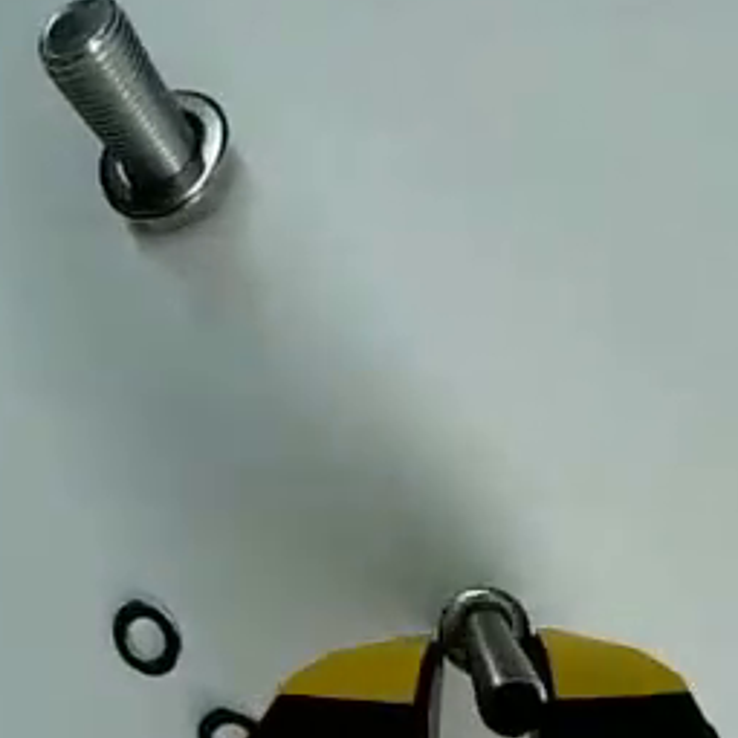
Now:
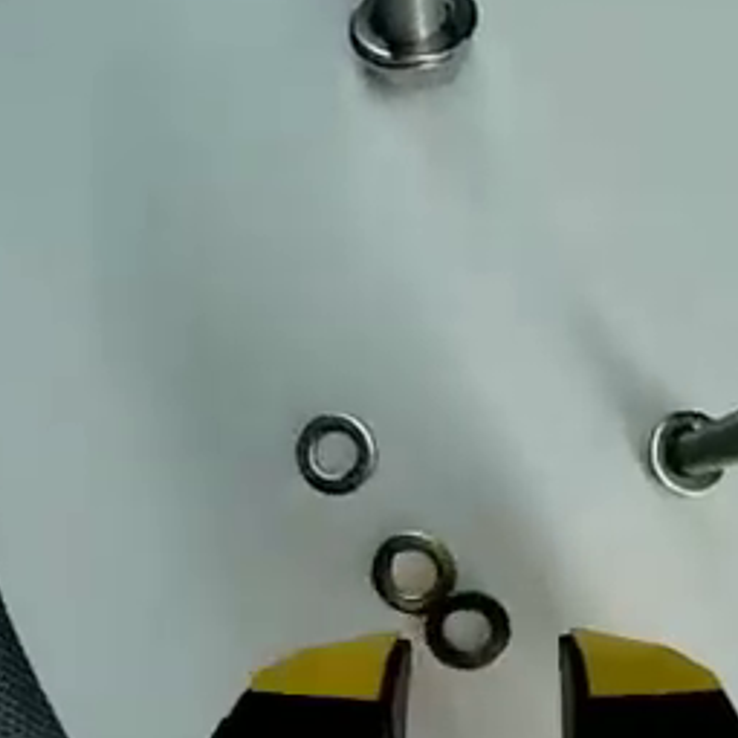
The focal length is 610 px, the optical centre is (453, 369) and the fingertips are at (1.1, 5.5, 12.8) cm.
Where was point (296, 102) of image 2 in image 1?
[74, 249]
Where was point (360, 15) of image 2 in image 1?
[109, 159]
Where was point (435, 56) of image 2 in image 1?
[188, 196]
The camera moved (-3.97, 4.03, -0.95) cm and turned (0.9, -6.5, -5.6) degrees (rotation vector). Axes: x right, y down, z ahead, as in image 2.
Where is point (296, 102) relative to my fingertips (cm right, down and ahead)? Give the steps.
Match in image 1: (74, 249)
Lens distortion: large, but it has little effect on this depth
With the camera's turn undone = (74, 249) rotated by (-0.9, 6.5, 5.6) degrees = (177, 235)
Shift in y = 235 - 102 = 133 px
Pixels from centre = 235 - 369 = -134 px
Depth = (focal length * move down - pixels from centre * move ahead) / shift = (610 * 4.03 - (-134) * (-0.95)) / 133 = (2458.3 - 127.3) / 133 = 2331 / 133 = 17.5 cm
Right of the camera ~ -5.0 cm
Down from the camera ~ -8.4 cm
Offset = (right, down, depth) - fingertips = (-5.0, -8.4, 17.5) - (1.1, 5.5, 12.8) = (-6.1, -13.9, 4.7) cm
If I closed now, would that point be between the fingertips? no
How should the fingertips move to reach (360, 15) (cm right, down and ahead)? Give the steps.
Match in image 1: (109, 159)
Lens distortion: too large to triangulate
Depth ~ 15.7 cm
Right of the camera ~ -2.8 cm
Down from the camera ~ -10.5 cm
Offset = (right, down, depth) - fingertips = (-2.8, -10.5, 15.7) - (1.1, 5.5, 12.8) = (-3.9, -16.0, 2.9) cm
If I closed now, would that point be between the fingertips? no
